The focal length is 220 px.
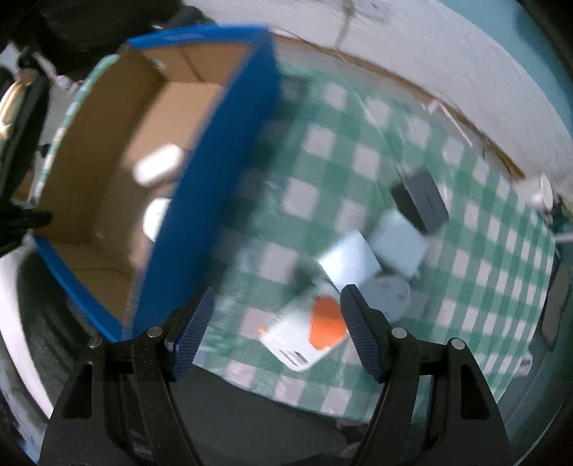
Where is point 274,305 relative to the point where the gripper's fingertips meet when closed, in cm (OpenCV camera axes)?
(-0.6, 4.1, 9.6)

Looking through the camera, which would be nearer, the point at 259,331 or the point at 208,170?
the point at 208,170

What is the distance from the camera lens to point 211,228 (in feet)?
0.705

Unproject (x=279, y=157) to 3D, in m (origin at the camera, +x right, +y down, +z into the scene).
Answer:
(0.001, -0.082, 0.234)

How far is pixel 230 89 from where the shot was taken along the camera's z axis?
13.9 centimetres

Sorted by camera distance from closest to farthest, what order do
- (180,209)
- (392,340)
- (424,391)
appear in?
(392,340) → (180,209) → (424,391)

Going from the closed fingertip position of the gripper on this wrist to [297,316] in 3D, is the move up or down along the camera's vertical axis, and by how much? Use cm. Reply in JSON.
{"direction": "down", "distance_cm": 4.2}

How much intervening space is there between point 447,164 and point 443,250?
0.116m

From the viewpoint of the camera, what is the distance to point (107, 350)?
0.195 ft

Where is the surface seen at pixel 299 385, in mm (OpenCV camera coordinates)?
(25, 180, 215)

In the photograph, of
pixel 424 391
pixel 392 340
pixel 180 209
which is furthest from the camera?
pixel 424 391

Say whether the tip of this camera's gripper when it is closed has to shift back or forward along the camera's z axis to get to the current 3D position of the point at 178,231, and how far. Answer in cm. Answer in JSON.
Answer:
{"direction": "forward", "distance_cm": 2.6}

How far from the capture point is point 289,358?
186mm

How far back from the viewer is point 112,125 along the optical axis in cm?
23.2

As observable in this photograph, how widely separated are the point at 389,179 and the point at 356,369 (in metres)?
0.233

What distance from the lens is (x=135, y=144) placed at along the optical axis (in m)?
0.266

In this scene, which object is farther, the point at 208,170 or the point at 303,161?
the point at 303,161

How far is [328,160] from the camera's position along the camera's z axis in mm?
232

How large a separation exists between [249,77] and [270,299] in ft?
0.707

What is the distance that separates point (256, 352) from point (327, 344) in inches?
3.34

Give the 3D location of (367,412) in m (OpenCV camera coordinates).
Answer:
(0.114, 0.232, 0.198)

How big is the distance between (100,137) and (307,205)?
310mm

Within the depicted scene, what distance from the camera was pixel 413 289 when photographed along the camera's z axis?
232 mm

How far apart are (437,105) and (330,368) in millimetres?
925

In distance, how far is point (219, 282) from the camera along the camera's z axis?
0.751 ft

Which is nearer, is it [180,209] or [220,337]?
[180,209]

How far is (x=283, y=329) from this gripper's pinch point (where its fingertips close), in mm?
85
